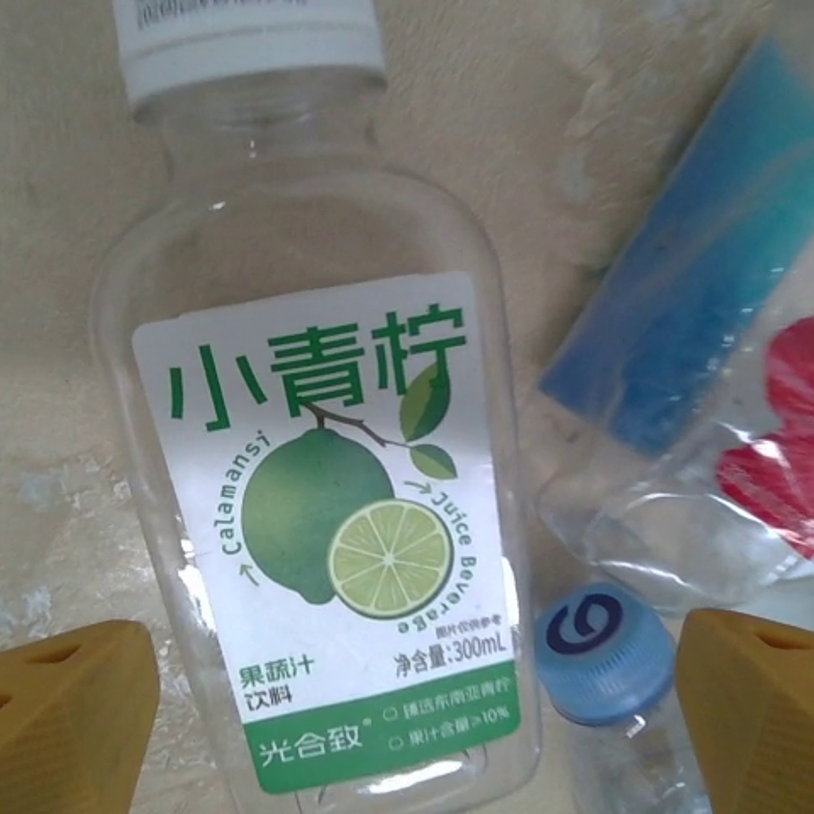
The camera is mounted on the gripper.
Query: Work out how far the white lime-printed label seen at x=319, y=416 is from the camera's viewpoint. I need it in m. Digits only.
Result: 0.104
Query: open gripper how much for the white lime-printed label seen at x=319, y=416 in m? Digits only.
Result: 0.051
